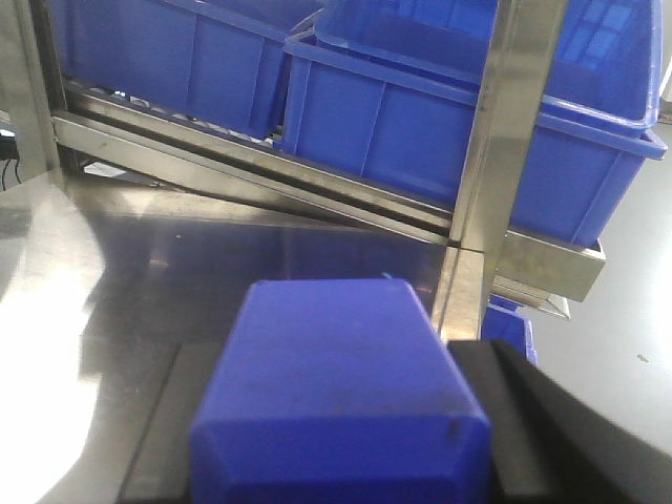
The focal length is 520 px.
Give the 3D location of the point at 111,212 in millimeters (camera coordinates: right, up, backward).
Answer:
(-281, 27, -642)

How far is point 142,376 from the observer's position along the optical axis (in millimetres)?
408

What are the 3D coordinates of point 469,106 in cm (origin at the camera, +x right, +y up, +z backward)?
(15.6, 15.3, -62.2)

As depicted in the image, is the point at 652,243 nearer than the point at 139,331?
No

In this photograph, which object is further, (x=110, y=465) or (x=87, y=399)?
(x=87, y=399)

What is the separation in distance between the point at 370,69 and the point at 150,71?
344mm

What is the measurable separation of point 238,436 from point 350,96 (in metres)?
0.630

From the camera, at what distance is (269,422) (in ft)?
0.233

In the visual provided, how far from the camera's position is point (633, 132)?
0.590 metres

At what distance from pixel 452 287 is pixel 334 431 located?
1.659 ft

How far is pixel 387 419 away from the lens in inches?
2.81

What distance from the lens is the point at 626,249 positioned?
2168mm

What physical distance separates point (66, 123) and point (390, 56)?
0.450 meters

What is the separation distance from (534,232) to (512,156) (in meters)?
0.142

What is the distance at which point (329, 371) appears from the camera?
0.272 feet

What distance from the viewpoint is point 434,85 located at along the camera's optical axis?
24.51 inches

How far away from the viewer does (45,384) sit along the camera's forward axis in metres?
0.393

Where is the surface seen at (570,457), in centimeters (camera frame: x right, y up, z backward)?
(3.3, -3.2, -7.4)

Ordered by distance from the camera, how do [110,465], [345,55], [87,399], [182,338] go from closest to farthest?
1. [110,465]
2. [87,399]
3. [182,338]
4. [345,55]

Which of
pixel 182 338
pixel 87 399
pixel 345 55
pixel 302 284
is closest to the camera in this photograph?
pixel 302 284

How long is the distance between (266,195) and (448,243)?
24.7cm

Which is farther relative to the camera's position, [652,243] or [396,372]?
[652,243]

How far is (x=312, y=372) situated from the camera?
3.26 inches
